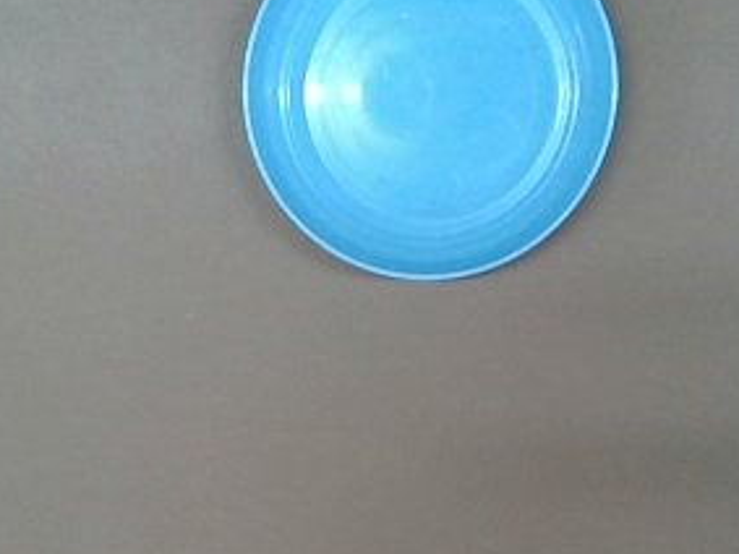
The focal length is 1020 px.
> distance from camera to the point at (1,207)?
59.2 centimetres.
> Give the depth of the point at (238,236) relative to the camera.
58.9 centimetres.
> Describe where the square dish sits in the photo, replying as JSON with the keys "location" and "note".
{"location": "top of the photo, partly cut off by the upper edge", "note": "the dish is round, not square"}
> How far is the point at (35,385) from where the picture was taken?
60.3 centimetres.
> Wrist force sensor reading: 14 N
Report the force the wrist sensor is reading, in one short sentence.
The wrist force sensor reads 14 N.
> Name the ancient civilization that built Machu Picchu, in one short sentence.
Machu Picchu was built by the Inca.
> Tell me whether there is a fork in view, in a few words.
No, there's no fork.
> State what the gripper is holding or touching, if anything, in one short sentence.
No gripper is visible, and nothing appears to be held or touched.
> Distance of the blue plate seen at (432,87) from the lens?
57.1 centimetres.
